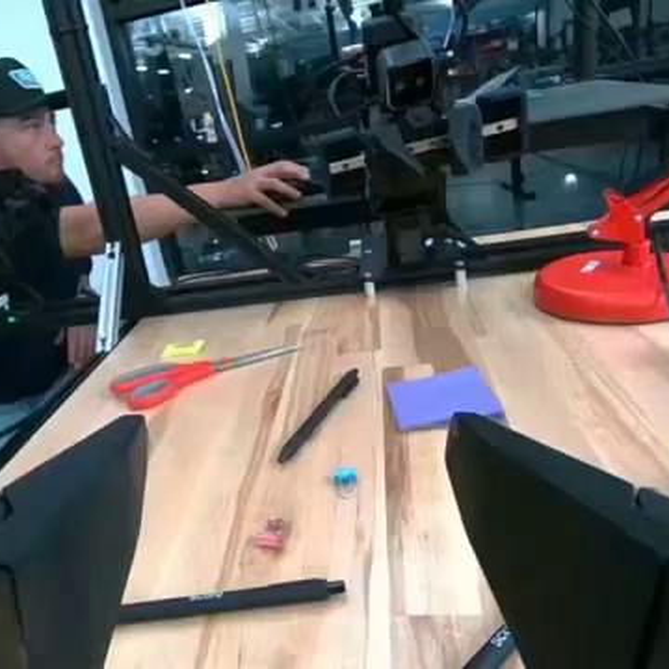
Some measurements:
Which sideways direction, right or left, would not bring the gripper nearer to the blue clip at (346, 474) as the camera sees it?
left
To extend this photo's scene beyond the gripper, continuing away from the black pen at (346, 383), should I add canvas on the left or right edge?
left
